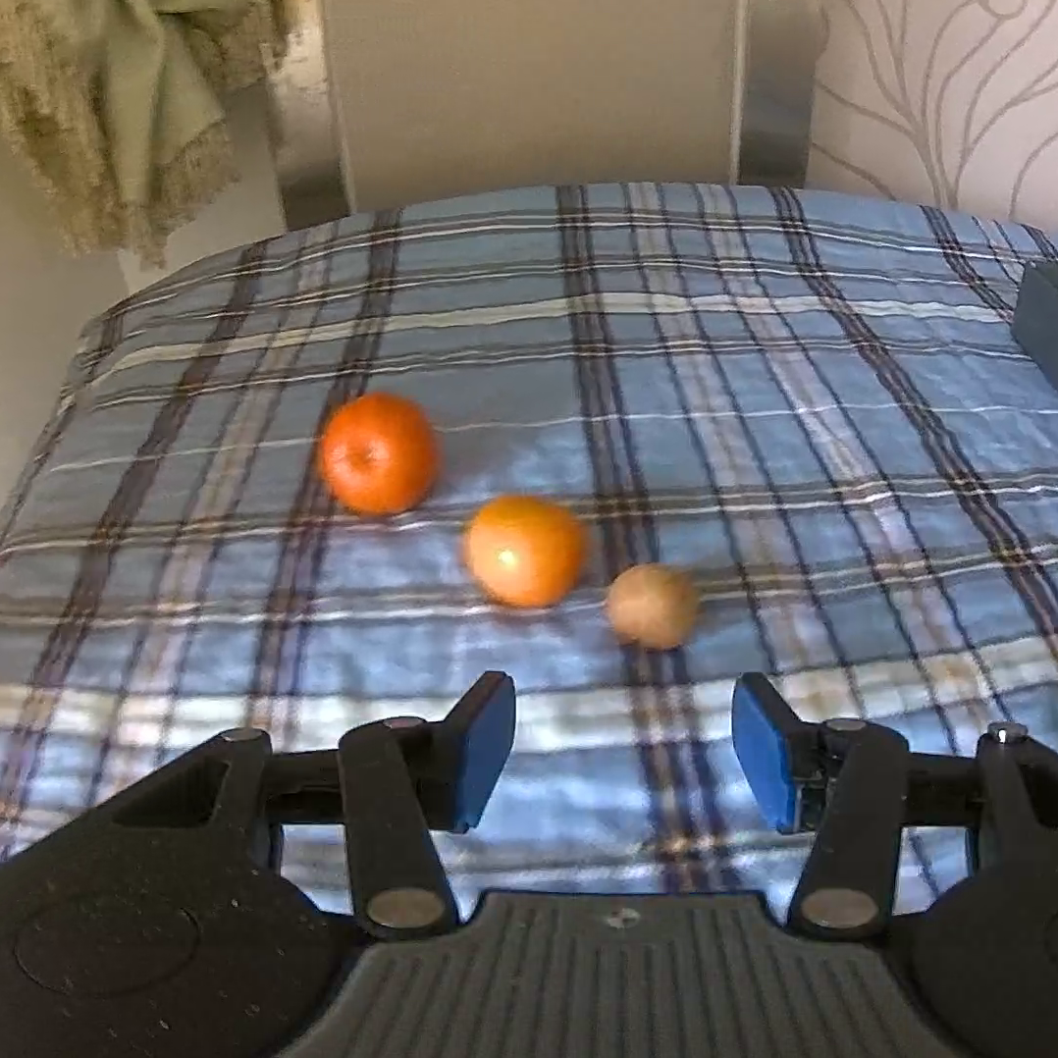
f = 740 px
1. If the small brown fruit at (651, 606) and the deep orange tangerine at (380, 453) are sorted by x with reverse=False, which ends up last, the deep orange tangerine at (380, 453) or the small brown fruit at (651, 606)?
The small brown fruit.
2. In standard image coordinates, is the x value of the fringed green fabric at (106, 71) greater than half the image width?
No.
